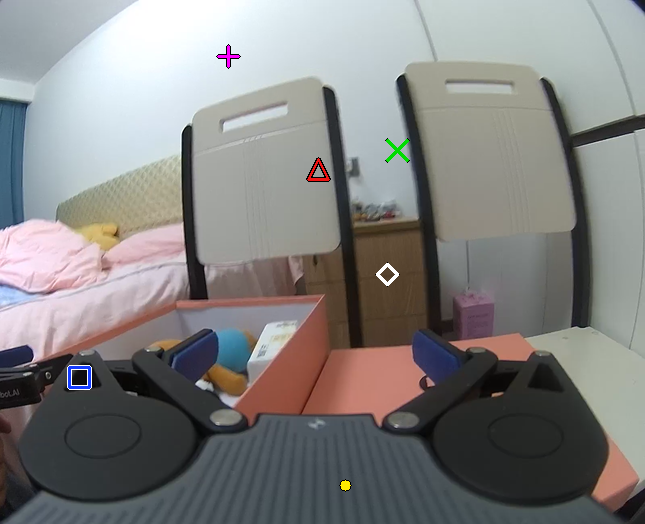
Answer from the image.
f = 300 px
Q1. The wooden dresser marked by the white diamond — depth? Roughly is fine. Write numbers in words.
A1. Nine hundred fifty-eight millimetres.

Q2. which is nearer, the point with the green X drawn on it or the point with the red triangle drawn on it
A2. The point with the red triangle drawn on it.

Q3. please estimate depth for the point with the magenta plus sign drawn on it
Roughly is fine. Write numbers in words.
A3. One thousand three hundred fifty-four millimetres.

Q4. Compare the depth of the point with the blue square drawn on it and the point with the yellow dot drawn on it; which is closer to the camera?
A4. The point with the yellow dot drawn on it.

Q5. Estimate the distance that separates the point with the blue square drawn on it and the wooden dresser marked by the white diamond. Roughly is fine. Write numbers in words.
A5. Nine hundred forty-five millimetres.

